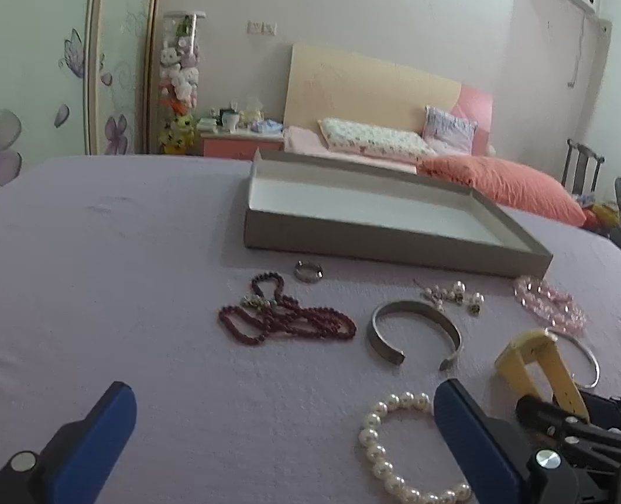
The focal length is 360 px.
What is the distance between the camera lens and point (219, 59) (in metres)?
1.99

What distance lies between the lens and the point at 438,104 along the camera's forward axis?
225.0 centimetres

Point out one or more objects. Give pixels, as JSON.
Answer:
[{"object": "white pearl bead bracelet", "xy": [411, 451]}, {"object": "watch", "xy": [537, 366]}]

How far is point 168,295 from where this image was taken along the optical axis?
0.747ft

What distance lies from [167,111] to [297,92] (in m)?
0.81

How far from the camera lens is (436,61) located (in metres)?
2.16

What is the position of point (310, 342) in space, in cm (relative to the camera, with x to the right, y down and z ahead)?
(0.0, 5.5, 21.3)

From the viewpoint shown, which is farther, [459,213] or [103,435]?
[459,213]

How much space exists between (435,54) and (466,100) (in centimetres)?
39.5

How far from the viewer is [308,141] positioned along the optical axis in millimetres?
1972

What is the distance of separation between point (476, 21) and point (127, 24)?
226.6 cm

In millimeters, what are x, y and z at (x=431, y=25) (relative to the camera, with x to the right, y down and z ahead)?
(849, -1576, 2022)

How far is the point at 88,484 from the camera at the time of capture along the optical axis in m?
0.06

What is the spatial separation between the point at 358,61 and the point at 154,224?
2.17 metres

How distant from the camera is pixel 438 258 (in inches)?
12.53

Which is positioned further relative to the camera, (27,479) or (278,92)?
(278,92)

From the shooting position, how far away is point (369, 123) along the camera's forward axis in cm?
226.1

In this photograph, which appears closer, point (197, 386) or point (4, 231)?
point (197, 386)
